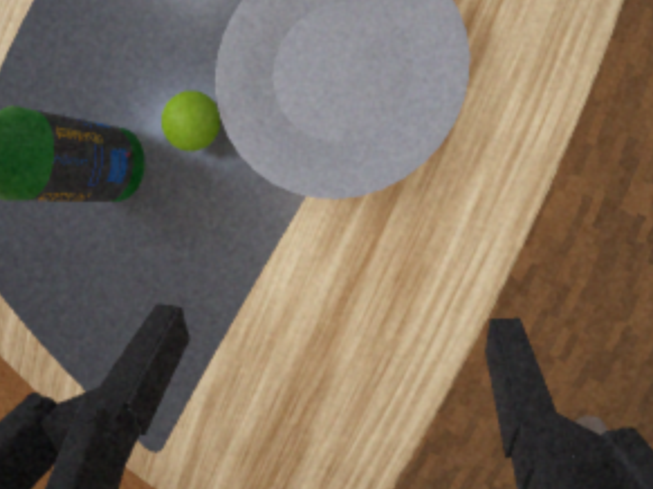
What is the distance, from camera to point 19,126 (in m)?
0.273

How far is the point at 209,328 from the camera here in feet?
1.257

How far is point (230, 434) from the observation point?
1.272 ft

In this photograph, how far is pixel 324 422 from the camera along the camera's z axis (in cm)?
36.3

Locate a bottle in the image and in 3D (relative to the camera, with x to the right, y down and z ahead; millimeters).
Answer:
[41, 155], at (-177, -48, 285)

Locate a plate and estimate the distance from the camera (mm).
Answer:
(342, 70), 333 mm

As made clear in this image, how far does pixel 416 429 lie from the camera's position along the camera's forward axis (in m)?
0.343

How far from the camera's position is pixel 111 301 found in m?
0.411

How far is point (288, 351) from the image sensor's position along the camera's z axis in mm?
366

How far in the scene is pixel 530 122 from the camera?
303mm

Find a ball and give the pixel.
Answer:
(191, 120)

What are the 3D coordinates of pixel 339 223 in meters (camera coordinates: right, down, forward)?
(0.009, -0.014, 0.346)
